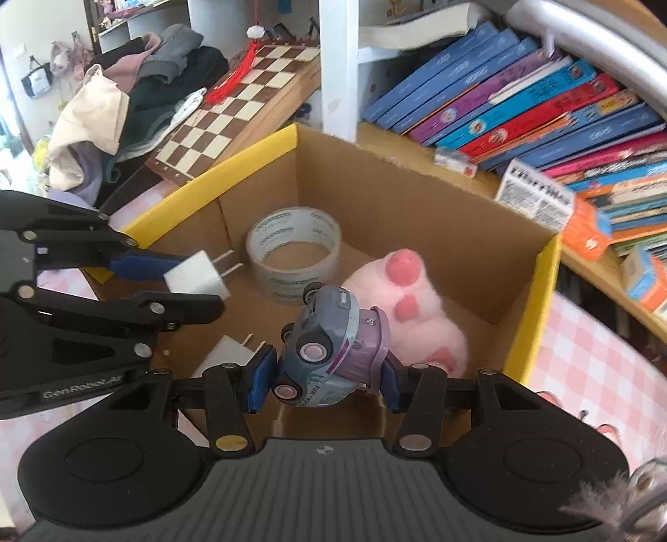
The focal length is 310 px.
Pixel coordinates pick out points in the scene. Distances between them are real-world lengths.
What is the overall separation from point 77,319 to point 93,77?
0.516 meters

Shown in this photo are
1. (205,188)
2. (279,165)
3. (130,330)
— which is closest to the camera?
(130,330)

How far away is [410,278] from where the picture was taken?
192mm

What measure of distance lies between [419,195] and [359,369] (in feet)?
0.514

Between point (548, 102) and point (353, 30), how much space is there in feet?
0.745

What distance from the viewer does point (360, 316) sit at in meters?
0.124

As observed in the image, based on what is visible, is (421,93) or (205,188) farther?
(421,93)

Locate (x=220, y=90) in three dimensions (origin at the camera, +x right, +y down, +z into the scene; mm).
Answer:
(-161, -263, 377)

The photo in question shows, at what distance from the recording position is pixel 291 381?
11.8 cm

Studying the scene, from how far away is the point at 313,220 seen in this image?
295 millimetres

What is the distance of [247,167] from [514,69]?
1.007 ft

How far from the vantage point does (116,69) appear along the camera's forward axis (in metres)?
0.347

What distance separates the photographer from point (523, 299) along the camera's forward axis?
0.188m

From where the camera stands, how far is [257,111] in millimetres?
337

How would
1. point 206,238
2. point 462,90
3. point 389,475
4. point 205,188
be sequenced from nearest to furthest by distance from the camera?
point 389,475, point 205,188, point 206,238, point 462,90

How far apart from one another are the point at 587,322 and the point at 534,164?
0.634 ft

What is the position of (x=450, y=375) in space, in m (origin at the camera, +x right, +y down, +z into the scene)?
(0.076, 0.067, 0.183)

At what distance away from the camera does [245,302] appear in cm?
27.1

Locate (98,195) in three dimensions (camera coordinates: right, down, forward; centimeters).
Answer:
(-34.2, -11.4, 35.3)

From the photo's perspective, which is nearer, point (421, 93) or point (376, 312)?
point (376, 312)

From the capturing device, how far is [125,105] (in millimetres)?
338

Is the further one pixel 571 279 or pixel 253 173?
pixel 571 279

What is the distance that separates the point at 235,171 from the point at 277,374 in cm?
17.0
